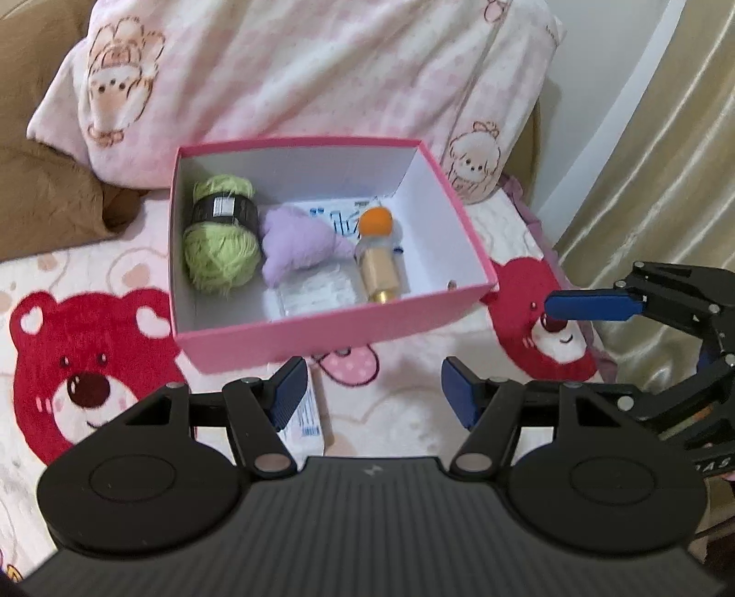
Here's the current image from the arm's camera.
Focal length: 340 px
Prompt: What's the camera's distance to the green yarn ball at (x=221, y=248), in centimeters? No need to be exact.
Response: 29 cm.

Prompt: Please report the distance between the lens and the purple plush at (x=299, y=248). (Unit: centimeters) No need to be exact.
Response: 31 cm.

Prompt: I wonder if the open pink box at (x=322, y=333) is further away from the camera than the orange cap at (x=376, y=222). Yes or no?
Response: No.

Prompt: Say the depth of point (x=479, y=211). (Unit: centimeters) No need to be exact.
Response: 51 cm.

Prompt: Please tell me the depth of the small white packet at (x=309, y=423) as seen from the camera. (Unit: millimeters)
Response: 279 mm.

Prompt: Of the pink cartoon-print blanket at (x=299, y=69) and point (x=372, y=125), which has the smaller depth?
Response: The pink cartoon-print blanket at (x=299, y=69).

